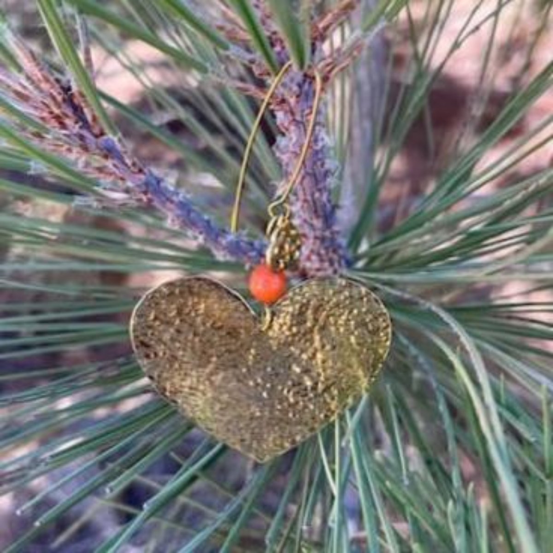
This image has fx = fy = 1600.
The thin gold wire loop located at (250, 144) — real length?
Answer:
About 28 millimeters.
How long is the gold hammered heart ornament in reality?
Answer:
About 39 millimeters.
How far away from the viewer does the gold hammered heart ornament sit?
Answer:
About 253 millimeters.
